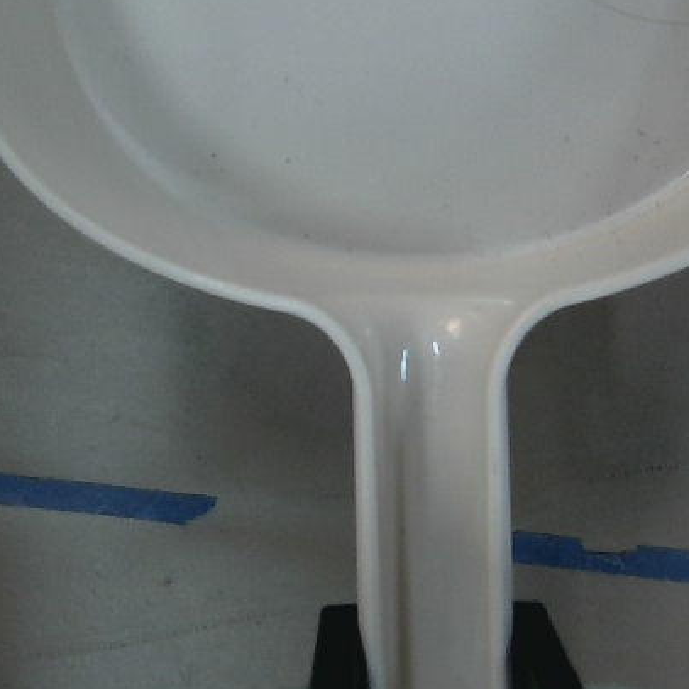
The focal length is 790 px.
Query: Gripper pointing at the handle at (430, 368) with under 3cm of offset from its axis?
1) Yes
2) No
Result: 2) No
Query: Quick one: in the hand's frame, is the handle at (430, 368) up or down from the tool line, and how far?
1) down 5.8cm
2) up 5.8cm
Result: 2) up 5.8cm
